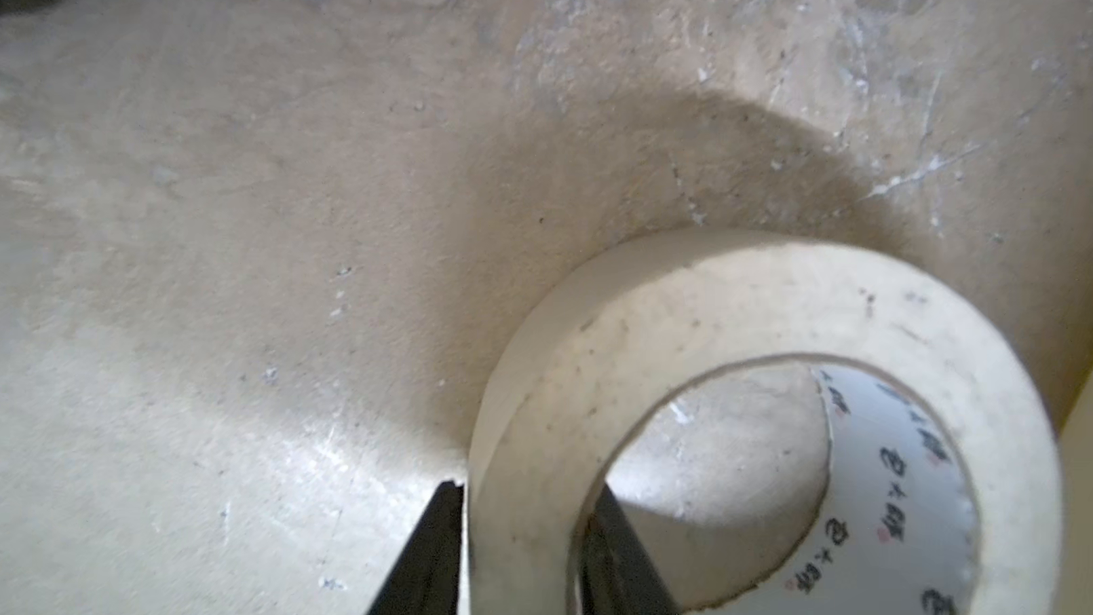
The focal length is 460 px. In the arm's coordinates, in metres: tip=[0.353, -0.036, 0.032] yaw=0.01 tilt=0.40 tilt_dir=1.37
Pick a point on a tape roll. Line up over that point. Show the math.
Tape roll: pixel (918, 575)
Spot straight below the gripper: (526, 508)
Error right in the picture ≈ 0.083 m
Error up in the picture ≈ -0.016 m
Picture right, in the arm's axes = (cos(yaw), sin(yaw)) = (cos(0.01), sin(0.01)) = (1.000, 0.010)
Picture up, in the arm's axes = (-sin(yaw), cos(yaw)) = (-0.010, 1.000)
Move = error right · picture right + error up · picture up = 0.083 · (1.000, 0.010) + (-0.016) · (-0.010, 1.000) = (0.083, -0.015) m
Goal = tip + move = (0.353, -0.036) + (0.083, -0.015) = (0.436, -0.051) m
Distance to move = √(0.083² + (-0.015)²) = 0.084 m
Lined up to begin with (within 0.02 m)? 0.084 ≥ 0.02, so no
